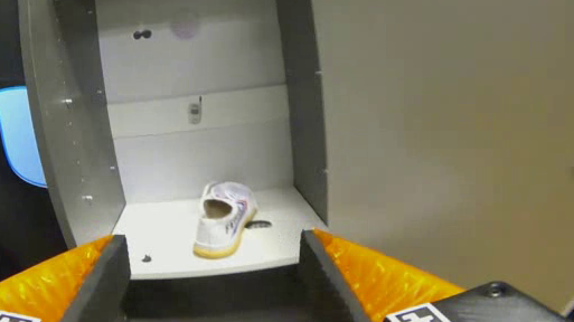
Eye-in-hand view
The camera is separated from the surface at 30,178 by 27.7 inches.
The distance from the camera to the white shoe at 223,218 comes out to 21.1 inches.
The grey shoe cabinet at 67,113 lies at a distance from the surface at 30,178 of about 16.8 inches.
